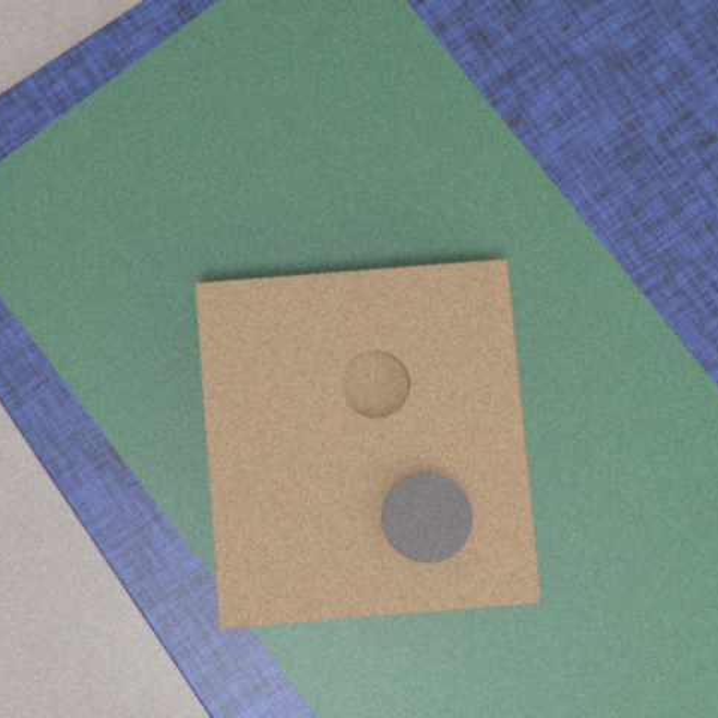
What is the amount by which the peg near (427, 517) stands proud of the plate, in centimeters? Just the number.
0.7
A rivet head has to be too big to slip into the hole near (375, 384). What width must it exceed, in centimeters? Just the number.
4.0
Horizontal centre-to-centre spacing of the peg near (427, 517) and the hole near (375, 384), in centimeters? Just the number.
8.2
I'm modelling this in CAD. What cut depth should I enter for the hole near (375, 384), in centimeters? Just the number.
0.8
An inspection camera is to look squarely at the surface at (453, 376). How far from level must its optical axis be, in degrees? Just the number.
90
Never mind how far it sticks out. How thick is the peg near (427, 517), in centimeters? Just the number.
5.2
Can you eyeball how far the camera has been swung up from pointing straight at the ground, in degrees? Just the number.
7
